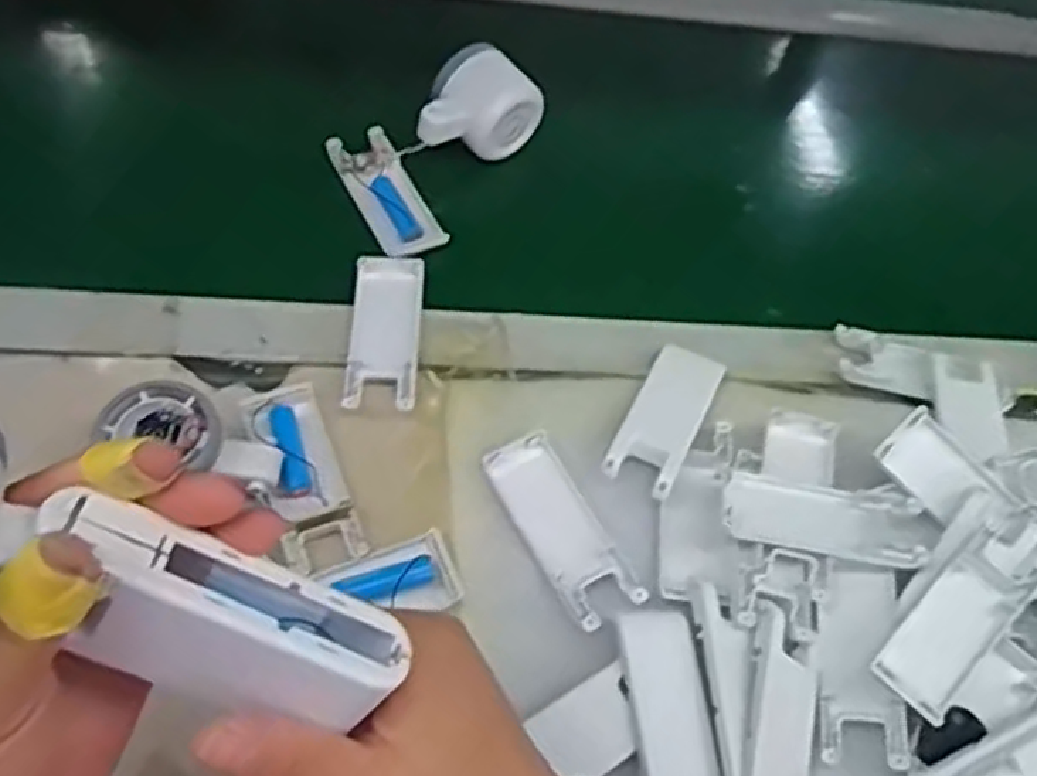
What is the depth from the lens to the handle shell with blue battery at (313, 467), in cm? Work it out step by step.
Opposite edges: (255, 394), (315, 571)
True size across the line of sight ≈ 9.8 cm
Size in pixels = √((315 - 255)² + (571 - 394)²) = 187 px
Focal length ≈ 900 px
Distance = focal length × true size / size in pixels = 900 × 9.8 / 187 = 47.2 cm
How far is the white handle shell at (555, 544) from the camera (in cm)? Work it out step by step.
Opposite edges: (487, 453), (601, 625)
True size across the line of sight ≈ 10.7 cm
Size in pixels = √((601 - 487)² + (625 - 453)²) = 206 px
Distance = focal length × true size / size in pixels = 900 × 10.7 / 206 = 46.7 cm
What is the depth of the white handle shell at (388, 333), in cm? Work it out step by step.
Opposite edges: (410, 257), (399, 410)
True size across the line of sight ≈ 9.0 cm
Size in pixels = √((410 - 399)² + (410 - 257)²) = 153 px
Distance = focal length × true size / size in pixels = 900 × 9.0 / 153 = 52.9 cm
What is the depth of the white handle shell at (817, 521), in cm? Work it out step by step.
Opposite edges: (723, 499), (939, 536)
True size across the line of sight ≈ 11.6 cm
Size in pixels = √((939 - 723)² + (536 - 499)²) = 219 px
Distance = focal length × true size / size in pixels = 900 × 11.6 / 219 = 47.7 cm
